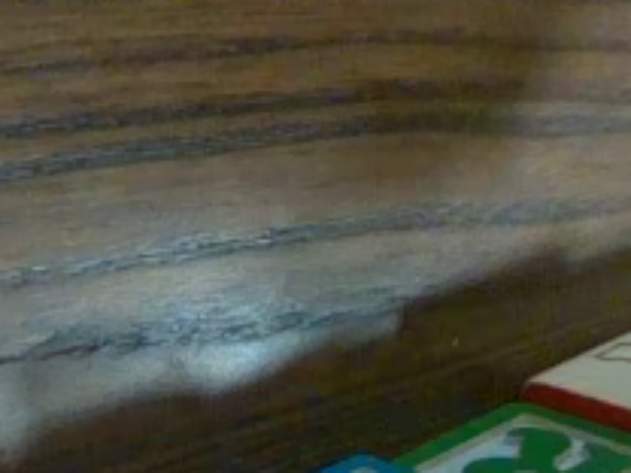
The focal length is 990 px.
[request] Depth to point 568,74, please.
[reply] 5.4 inches
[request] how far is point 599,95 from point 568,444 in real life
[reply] 1.9 inches
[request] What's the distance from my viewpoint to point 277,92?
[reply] 4.1 inches
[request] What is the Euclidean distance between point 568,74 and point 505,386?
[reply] 1.7 inches
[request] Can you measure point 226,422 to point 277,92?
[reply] 1.4 inches
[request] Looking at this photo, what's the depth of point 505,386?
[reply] 5.4 inches
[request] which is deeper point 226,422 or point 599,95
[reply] point 599,95
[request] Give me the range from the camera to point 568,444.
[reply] 4.9 inches
